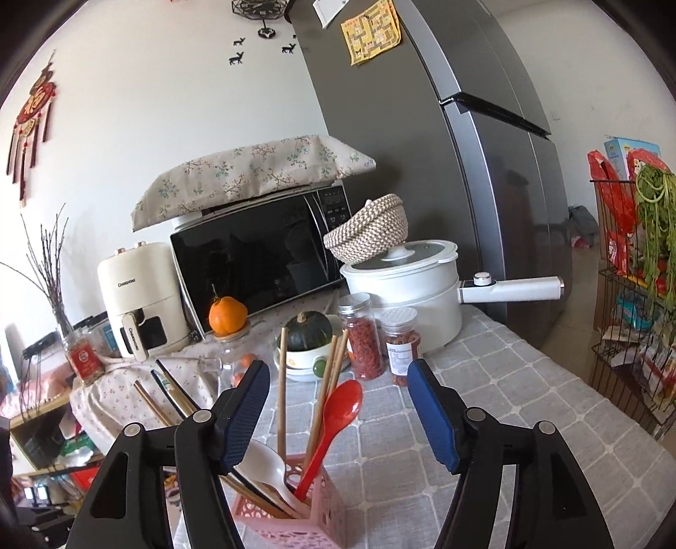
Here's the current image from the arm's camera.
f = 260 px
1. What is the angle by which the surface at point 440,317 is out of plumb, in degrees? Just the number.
1
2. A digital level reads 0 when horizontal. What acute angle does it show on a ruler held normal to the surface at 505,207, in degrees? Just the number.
2
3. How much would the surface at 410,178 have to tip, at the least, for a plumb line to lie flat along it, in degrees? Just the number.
1
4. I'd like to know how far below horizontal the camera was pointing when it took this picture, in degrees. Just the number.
13
